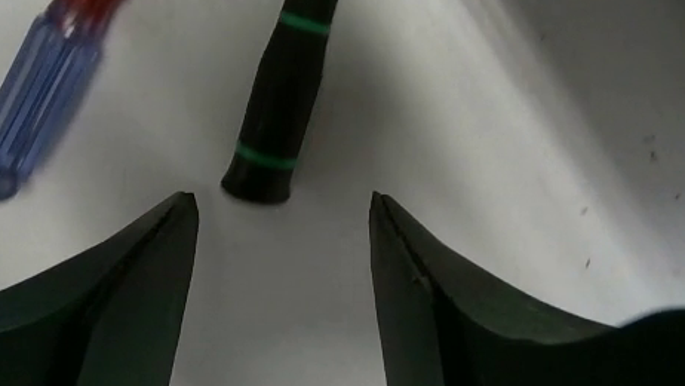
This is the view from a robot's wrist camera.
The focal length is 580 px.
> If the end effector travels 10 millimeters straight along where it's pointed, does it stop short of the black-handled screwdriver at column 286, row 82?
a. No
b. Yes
b. Yes
